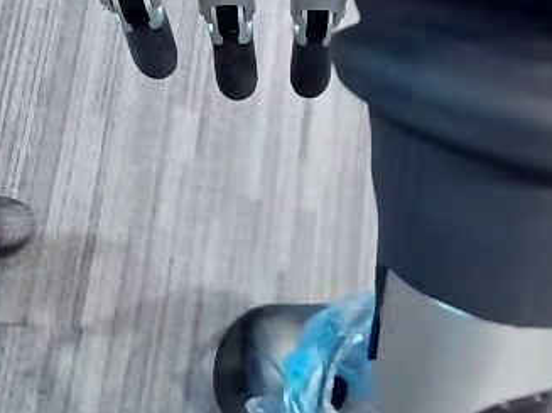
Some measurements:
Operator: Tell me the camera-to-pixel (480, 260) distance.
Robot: 57 millimetres, roughly.
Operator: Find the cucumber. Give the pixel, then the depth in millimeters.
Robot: There isn't a cucumber in this view.
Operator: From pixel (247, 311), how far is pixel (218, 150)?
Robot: That's roughly 218 millimetres.
